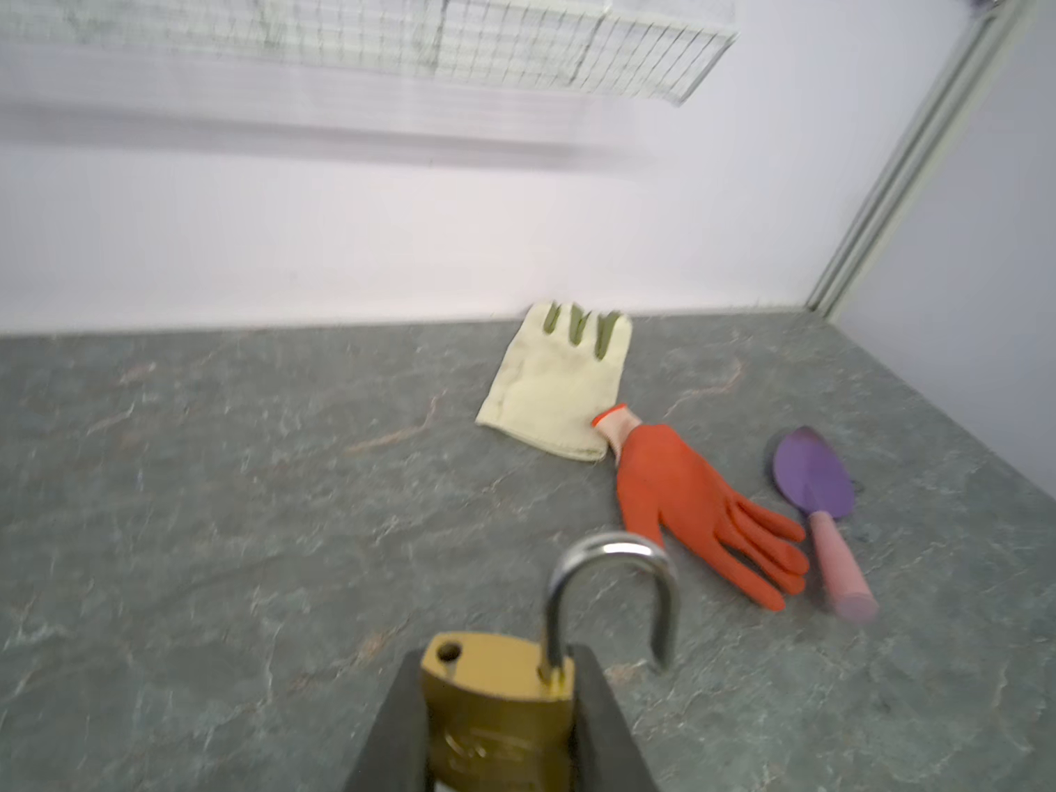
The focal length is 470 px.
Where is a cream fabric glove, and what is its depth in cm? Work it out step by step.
Pixel: (556, 384)
Opposite edges: (501, 365), (617, 391)
Size in the image = √((617 - 501)² + (391 - 365)²) = 119 px
Real size ≈ 13.1 cm
Depth = focal length · real size / size in the image = 470 · 13.1 / 119 = 51.7 cm
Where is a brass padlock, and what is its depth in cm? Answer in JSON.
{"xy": [495, 680], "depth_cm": 7.5}
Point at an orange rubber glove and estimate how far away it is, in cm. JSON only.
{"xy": [676, 492], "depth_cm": 40.4}
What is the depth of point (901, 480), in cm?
47.6
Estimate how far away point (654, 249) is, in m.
0.640
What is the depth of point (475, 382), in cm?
51.1
